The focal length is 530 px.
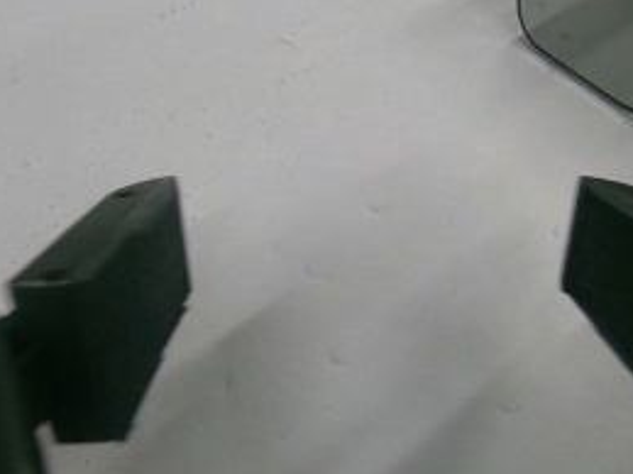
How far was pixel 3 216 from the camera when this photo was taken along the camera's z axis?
13.1 centimetres

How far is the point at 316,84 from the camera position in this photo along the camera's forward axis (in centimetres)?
15.6

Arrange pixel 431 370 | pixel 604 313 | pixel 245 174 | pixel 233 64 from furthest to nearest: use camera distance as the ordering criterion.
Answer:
1. pixel 233 64
2. pixel 245 174
3. pixel 431 370
4. pixel 604 313

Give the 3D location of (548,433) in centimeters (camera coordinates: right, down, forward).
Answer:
(4.7, 4.0, 10.3)

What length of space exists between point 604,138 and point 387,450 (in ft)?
0.352

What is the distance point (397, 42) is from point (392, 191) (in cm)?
5.9

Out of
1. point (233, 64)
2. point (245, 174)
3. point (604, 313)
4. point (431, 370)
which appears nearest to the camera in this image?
point (604, 313)

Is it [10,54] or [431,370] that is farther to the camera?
[10,54]

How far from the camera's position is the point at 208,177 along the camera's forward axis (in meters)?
0.137

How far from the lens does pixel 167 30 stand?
16.8cm

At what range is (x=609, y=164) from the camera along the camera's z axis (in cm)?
14.1

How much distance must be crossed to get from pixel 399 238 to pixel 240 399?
0.052 meters

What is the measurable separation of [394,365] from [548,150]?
3.05 inches

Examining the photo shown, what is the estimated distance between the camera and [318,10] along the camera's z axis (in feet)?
0.574

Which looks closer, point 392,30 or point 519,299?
point 519,299

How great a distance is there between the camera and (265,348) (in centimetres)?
11.3

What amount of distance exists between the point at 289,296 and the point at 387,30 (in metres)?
0.099

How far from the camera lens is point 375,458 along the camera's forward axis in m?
0.101

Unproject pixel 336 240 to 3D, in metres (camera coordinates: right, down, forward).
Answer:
(0.005, 0.001, 0.127)

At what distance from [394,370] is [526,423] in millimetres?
29

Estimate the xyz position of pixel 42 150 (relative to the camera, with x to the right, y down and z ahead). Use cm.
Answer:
(-7.1, -2.2, 14.2)

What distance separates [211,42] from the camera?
165 mm

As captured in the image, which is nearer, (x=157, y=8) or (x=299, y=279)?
(x=299, y=279)
